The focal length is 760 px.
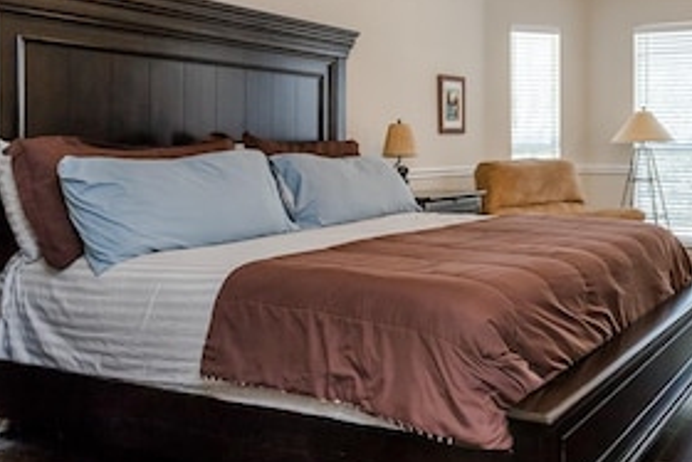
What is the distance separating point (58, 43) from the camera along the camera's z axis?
3.38 meters

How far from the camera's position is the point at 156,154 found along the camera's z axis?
137 inches

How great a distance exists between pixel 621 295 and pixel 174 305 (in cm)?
150

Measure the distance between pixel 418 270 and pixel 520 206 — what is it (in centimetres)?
339

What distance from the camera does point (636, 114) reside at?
5616 millimetres

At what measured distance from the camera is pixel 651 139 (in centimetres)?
554

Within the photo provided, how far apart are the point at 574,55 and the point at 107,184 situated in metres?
4.59

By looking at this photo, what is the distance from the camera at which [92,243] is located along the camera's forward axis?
293 centimetres

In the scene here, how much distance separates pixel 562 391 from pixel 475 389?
0.28 meters

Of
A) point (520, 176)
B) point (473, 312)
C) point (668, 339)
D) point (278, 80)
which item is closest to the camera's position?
point (473, 312)

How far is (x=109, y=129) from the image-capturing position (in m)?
3.59

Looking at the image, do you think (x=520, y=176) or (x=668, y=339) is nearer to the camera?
(x=668, y=339)

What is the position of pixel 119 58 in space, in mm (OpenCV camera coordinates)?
(-958, -776, 3605)

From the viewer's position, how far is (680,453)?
272cm

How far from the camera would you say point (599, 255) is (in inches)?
106

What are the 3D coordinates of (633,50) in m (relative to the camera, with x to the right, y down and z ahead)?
(2.47, -1.55, 6.11)

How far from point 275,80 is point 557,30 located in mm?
3044

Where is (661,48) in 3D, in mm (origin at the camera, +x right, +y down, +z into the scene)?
(2659, -1545, 5969)

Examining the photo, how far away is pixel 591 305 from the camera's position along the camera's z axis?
244 centimetres

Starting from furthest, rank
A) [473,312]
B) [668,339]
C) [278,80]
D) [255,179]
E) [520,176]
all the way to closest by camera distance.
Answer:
[520,176], [278,80], [255,179], [668,339], [473,312]

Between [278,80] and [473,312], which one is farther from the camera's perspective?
[278,80]

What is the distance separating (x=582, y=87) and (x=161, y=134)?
3.98 m

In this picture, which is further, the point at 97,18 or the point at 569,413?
the point at 97,18
